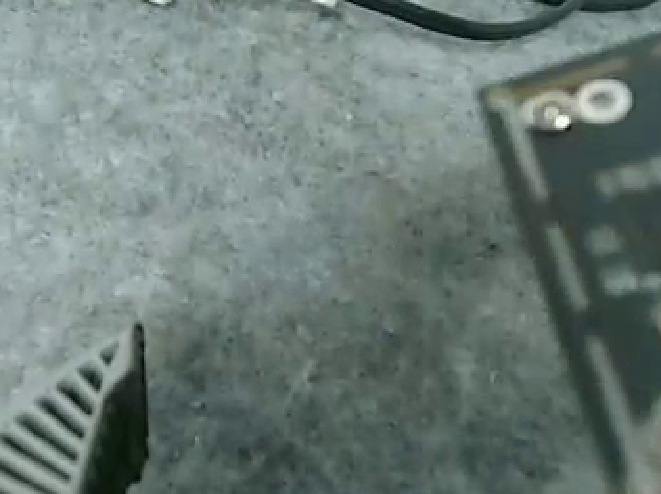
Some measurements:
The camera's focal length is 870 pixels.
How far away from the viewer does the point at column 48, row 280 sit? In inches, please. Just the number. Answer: 5.7
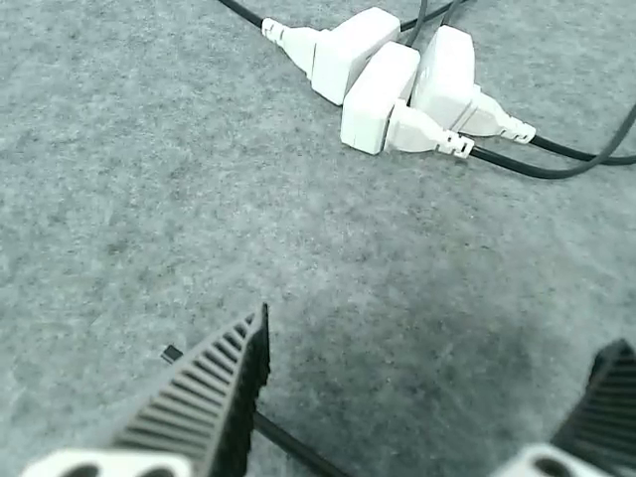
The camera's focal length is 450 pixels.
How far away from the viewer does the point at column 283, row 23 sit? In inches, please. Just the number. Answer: 7.4
